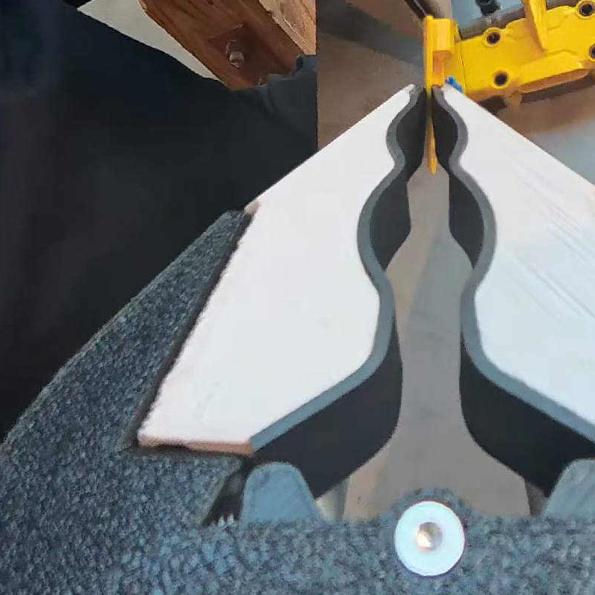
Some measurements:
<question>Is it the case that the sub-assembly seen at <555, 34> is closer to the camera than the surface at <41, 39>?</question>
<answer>yes</answer>
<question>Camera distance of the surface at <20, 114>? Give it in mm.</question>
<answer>Its depth is about 226 millimetres.</answer>
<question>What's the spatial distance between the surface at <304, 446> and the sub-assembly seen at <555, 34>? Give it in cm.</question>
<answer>Somewhere around 15.9 centimetres.</answer>
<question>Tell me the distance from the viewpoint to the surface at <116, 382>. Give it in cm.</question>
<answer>Roughly 7.9 centimetres.</answer>
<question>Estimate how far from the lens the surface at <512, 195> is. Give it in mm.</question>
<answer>Looks like 93 millimetres.</answer>
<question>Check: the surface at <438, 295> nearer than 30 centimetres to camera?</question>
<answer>yes</answer>
